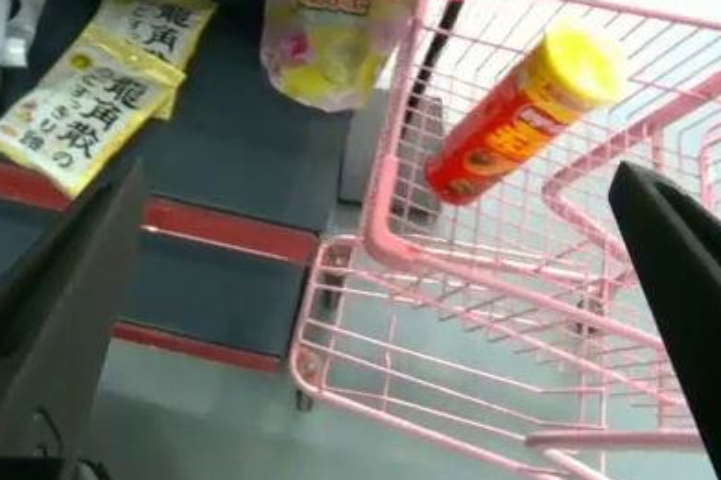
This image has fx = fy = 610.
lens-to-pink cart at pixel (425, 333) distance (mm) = 1186
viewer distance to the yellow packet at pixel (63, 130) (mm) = 642
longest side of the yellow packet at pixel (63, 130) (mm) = 183
